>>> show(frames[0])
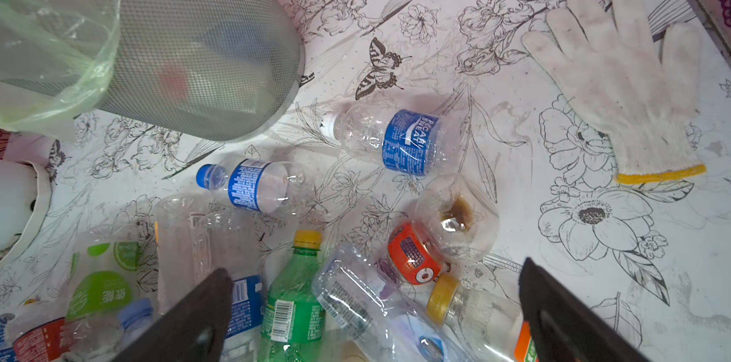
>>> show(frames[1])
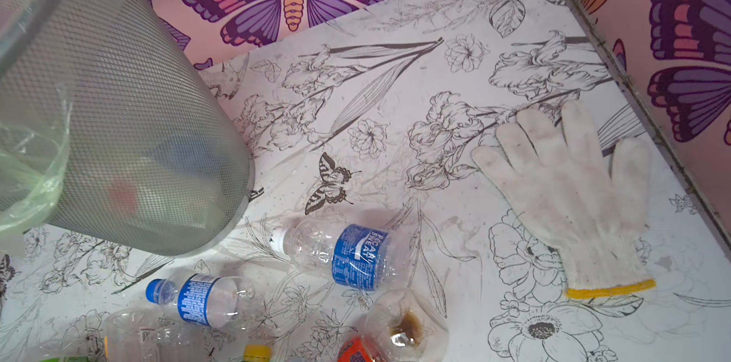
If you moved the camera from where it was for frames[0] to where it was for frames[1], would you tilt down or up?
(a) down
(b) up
(b) up
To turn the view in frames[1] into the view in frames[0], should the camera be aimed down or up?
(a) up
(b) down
(b) down
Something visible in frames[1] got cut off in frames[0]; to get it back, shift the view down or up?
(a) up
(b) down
(a) up
